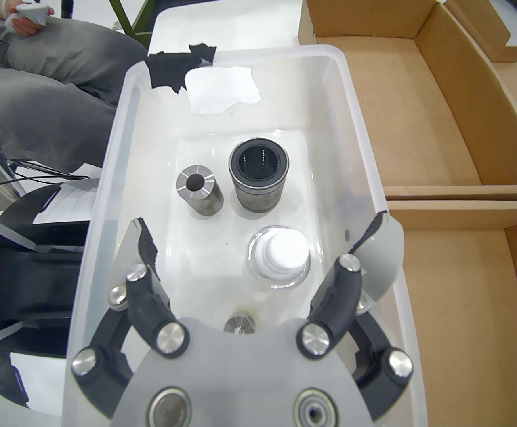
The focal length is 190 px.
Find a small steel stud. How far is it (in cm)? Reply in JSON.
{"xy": [239, 324], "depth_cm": 15.2}
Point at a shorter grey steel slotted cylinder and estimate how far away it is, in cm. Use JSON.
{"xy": [199, 194], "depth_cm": 18.1}
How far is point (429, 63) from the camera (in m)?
0.281
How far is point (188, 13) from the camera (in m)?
0.361
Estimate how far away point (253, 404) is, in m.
0.045
